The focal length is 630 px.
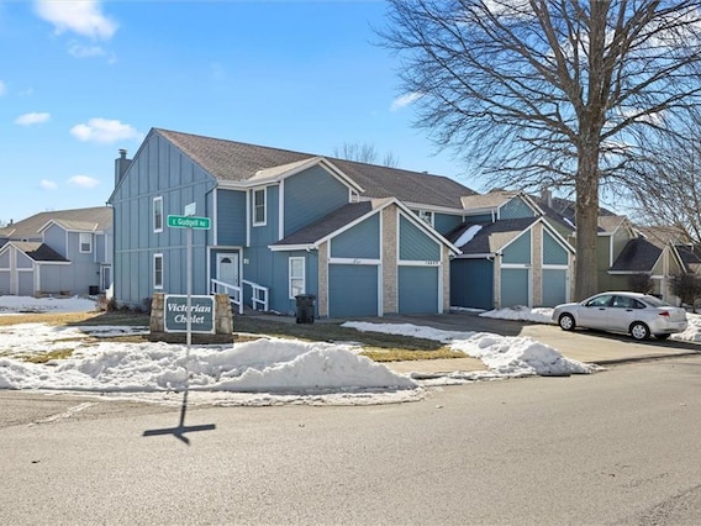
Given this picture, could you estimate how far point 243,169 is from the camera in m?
27.9

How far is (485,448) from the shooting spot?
6652 millimetres

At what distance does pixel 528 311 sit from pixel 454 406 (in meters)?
18.2

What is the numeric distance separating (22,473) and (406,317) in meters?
19.7

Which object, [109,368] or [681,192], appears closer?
[109,368]

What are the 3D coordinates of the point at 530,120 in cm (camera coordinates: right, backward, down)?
(685, -2389, -543)

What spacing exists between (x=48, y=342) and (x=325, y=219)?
13150 millimetres

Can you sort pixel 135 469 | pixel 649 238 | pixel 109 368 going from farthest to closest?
pixel 649 238, pixel 109 368, pixel 135 469

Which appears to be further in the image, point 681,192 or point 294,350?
point 681,192

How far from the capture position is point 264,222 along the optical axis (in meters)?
26.1

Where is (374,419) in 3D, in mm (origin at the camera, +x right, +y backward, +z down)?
(313, -8175, 2025)

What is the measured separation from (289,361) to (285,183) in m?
15.2

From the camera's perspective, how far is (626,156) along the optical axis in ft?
74.8

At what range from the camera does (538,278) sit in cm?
3082

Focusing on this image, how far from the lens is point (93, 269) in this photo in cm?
5261

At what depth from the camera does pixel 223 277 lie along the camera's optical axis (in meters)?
27.1

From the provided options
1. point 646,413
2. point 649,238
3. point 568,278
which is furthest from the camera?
point 649,238

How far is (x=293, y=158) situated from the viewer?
1281 inches

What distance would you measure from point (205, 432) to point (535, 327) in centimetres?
1763

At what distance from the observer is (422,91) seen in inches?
975

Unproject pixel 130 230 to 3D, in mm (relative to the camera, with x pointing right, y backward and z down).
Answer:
(-11334, -32745, -1683)

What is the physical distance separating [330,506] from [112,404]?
4999mm

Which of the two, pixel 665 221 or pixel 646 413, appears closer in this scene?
pixel 646 413
